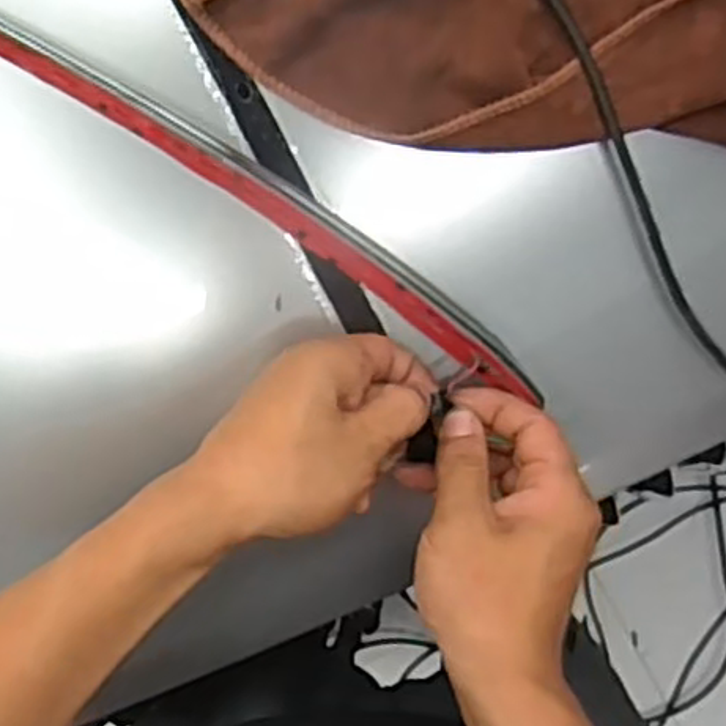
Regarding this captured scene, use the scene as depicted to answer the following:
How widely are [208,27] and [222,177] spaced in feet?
0.22

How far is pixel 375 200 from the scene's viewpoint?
92.5cm

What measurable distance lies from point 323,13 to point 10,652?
313 mm

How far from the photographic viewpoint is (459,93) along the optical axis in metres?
0.45

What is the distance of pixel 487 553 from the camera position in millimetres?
426

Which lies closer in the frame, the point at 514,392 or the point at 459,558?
the point at 459,558

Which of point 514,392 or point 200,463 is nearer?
point 200,463

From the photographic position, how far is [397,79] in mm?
452

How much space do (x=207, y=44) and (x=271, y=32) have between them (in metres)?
0.03

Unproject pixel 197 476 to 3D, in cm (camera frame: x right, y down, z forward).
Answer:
(-7.2, 4.9, 40.8)

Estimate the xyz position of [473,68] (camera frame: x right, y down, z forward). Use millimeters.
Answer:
(48, -135, 451)

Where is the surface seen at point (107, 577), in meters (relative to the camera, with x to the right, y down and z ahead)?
(-0.105, 0.087, 0.381)

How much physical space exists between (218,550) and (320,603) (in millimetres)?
168

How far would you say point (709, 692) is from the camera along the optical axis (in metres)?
1.45

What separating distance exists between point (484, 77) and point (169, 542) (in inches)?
9.93

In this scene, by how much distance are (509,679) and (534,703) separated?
0.01 meters

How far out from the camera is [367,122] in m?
0.46

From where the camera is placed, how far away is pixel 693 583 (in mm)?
1438

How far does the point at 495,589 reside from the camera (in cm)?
42.0

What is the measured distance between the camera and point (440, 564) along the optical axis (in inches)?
16.98
